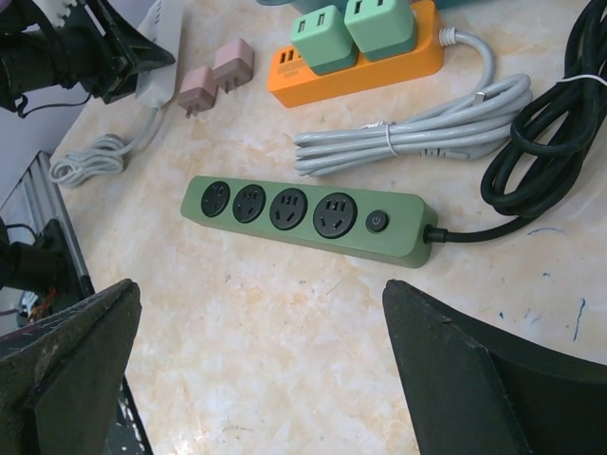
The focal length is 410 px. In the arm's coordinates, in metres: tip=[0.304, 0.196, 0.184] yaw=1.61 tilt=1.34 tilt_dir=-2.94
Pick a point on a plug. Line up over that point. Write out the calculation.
Plug: at (379, 19)
Where the gripper would land: (408, 346)
Offset right in the image ≈ 0.033 m (measured parallel to the ground, though from here the point appears left of the landing spot)
Offset up in the image ≈ 0.210 m
Image right, in the arm's axes = (cos(yaw), sin(yaw)) = (cos(1.61), sin(1.61)) = (-0.039, 0.999)
Image up, in the arm's axes = (-sin(yaw), cos(yaw)) = (-0.999, -0.039)
Move = offset right · image right + offset up · image up = 0.033 · (-0.039, 0.999) + 0.210 · (-0.999, -0.039) = (-0.211, 0.025) m
Goal = tip + move = (0.304, 0.196) + (-0.211, 0.025) = (0.093, 0.221) m
Distance to move = √((-0.211)² + 0.025²) = 0.212 m
Lined up before the move (within 0.02 m)? 0.212 ≥ 0.02, so no
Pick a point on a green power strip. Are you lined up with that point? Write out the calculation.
Green power strip: at (359, 223)
Where the gripper would land: (408, 346)
Offset right in the image ≈ -0.015 m
Offset up in the image ≈ 0.084 m
Image right, in the arm's axes = (cos(yaw), sin(yaw)) = (cos(1.61), sin(1.61)) = (-0.039, 0.999)
Image up, in the arm's axes = (-sin(yaw), cos(yaw)) = (-0.999, -0.039)
Move = offset right · image right + offset up · image up = -0.015 · (-0.039, 0.999) + 0.084 · (-0.999, -0.039) = (-0.083, -0.018) m
Goal = tip + move = (0.304, 0.196) + (-0.083, -0.018) = (0.221, 0.178) m
Distance to move = √((-0.083)² + (-0.018)²) = 0.085 m
Lined up (within 0.02 m)? 0.085 ≥ 0.02, so no
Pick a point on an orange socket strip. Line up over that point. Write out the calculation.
Orange socket strip: at (299, 87)
Where the gripper would land: (408, 346)
Offset right in the image ≈ -0.060 m
Offset up in the image ≈ 0.234 m
Image right, in the arm's axes = (cos(yaw), sin(yaw)) = (cos(1.61), sin(1.61)) = (-0.039, 0.999)
Image up, in the arm's axes = (-sin(yaw), cos(yaw)) = (-0.999, -0.039)
Move = offset right · image right + offset up · image up = -0.060 · (-0.039, 0.999) + 0.234 · (-0.999, -0.039) = (-0.231, -0.069) m
Goal = tip + move = (0.304, 0.196) + (-0.231, -0.069) = (0.073, 0.127) m
Distance to move = √((-0.231)² + (-0.069)²) = 0.241 m
Lined up before the move (within 0.02 m)? 0.241 ≥ 0.02, so no
